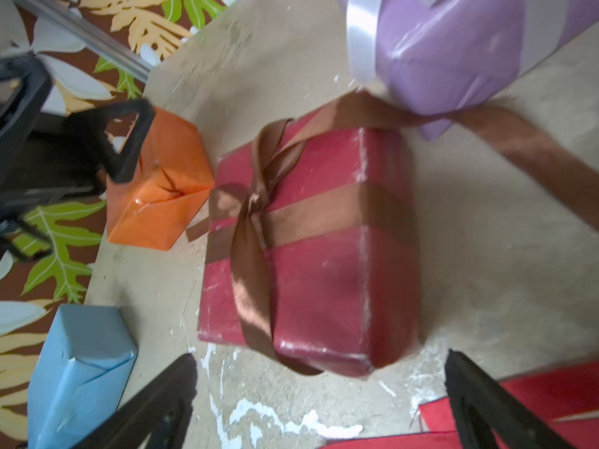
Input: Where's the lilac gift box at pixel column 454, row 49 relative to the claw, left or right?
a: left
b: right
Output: b
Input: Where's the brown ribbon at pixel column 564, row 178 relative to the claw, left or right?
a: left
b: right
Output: b
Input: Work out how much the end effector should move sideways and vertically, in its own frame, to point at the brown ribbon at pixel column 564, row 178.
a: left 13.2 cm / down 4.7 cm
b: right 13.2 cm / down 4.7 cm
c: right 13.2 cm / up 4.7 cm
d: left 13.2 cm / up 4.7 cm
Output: c
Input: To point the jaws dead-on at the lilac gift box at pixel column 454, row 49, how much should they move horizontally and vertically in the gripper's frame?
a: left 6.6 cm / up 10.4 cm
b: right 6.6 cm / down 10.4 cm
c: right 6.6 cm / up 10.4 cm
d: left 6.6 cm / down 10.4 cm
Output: c
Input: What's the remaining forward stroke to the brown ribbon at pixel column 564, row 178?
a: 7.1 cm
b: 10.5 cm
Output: a
